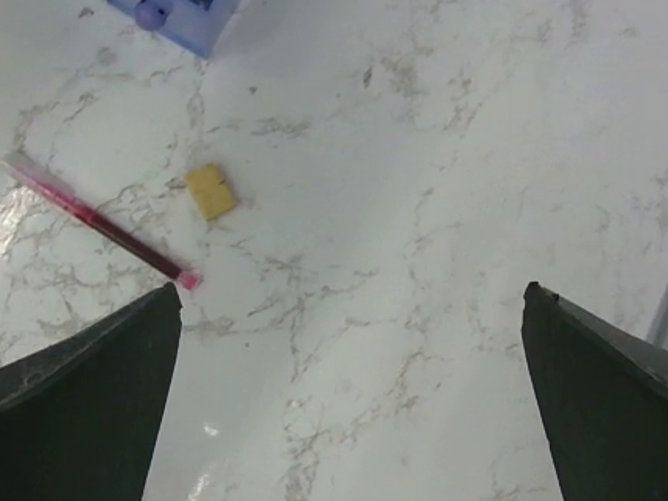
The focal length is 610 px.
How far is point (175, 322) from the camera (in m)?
0.15
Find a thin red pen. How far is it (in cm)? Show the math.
Pixel: (19, 164)
Edge pixels: (7, 157), (193, 287)
Span in the image = sqrt((193 - 7)^2 + (287 - 157)^2) = 227 px
Actual span ≈ 14.1 cm
Distance from the camera = focal length * actual span / span in the image = 610 * 14.1 / 227 = 37.9 cm
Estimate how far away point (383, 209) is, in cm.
42.6
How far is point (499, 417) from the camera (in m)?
0.43
